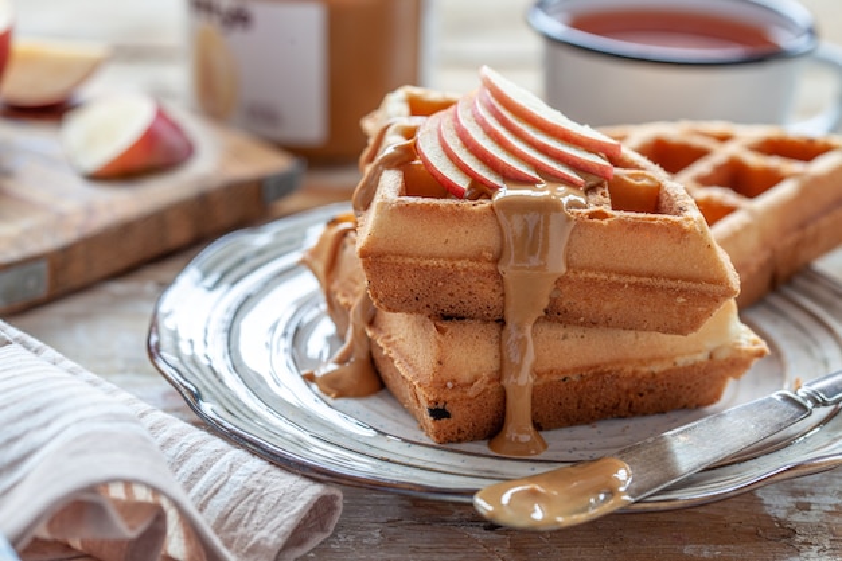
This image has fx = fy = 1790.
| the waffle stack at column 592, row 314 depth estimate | 18 inches |
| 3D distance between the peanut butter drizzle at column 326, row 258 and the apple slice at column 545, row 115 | 3 inches |
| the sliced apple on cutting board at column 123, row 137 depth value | 25 inches |
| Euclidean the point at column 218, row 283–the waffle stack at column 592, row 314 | 5 inches |
